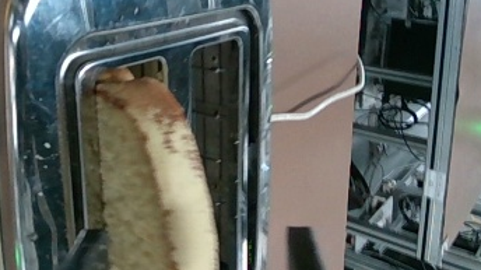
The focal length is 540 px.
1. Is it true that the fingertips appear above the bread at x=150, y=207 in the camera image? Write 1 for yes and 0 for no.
0
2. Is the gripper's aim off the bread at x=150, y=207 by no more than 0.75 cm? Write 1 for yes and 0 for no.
0
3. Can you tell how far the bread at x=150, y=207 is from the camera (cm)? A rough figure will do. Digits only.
18
